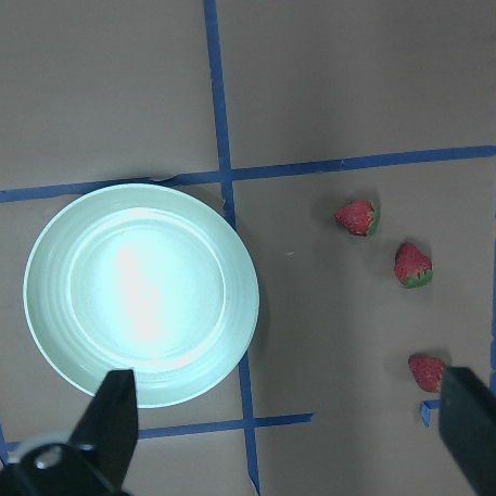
Would the gripper have to move left or right to meet the plate @ x=141, y=284? Return JSON. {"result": "left"}
What is the lateral distance, with direction, from the gripper tips to the strawberry @ x=358, y=217, in centimetres? Round it. Return JSON. Count left as positive. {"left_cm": -7}
how far is the strawberry @ x=358, y=217 in front of gripper along the direction its pointing
(in centimetres) Round it. Return JSON. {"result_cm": 27}
To line the tool tip up with the strawberry @ x=358, y=217, do you move up or down in the image? Return JSON. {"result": "up"}
How much more forward travel do the fingers need to be level with the plate @ x=141, y=284, in centimetres? Round it. Return JSON. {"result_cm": 28}
